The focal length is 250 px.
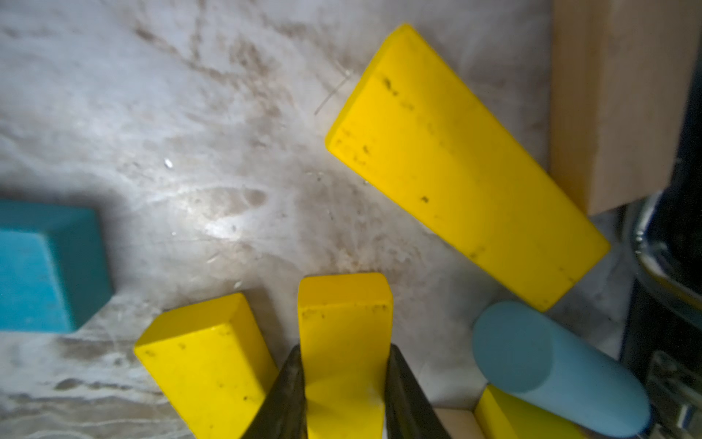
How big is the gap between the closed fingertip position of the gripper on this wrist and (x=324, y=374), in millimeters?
15

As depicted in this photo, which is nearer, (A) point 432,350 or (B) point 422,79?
(B) point 422,79

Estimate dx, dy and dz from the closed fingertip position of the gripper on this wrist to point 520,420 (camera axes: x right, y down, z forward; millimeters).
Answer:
(75, 30, 10)

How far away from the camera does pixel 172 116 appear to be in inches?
2.49

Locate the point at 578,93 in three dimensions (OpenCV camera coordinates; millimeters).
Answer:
(62, -31, 65)

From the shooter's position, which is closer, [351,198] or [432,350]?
[351,198]

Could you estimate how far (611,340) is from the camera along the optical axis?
0.116 meters

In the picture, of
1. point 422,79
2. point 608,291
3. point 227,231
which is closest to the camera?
point 422,79

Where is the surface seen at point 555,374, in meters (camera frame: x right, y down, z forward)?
(0.064, 0.044, 0.075)

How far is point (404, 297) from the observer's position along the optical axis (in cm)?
9.3

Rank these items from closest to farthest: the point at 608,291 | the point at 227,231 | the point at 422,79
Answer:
the point at 422,79 < the point at 227,231 < the point at 608,291

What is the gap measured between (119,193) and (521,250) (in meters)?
0.117

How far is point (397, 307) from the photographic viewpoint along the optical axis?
0.311 ft

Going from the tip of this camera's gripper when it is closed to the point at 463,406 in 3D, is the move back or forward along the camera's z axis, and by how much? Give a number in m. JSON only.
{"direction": "forward", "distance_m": 0.027}

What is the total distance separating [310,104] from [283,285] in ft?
0.181

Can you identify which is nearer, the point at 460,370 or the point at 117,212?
the point at 117,212

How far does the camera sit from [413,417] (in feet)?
0.204

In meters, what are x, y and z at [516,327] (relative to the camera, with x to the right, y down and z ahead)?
(0.060, 0.036, 0.086)

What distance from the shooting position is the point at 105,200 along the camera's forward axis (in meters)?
0.069

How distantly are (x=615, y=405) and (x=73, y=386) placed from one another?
19.4 centimetres

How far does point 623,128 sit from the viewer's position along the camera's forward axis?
0.210 feet

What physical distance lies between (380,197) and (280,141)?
0.110 ft

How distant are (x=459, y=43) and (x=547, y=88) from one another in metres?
0.031

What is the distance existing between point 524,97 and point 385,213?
0.167ft

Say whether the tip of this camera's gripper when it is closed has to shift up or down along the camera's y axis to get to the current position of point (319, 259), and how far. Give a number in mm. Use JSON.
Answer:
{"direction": "up", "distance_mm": 38}

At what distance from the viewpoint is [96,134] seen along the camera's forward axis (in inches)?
2.48

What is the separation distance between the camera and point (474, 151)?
61 mm
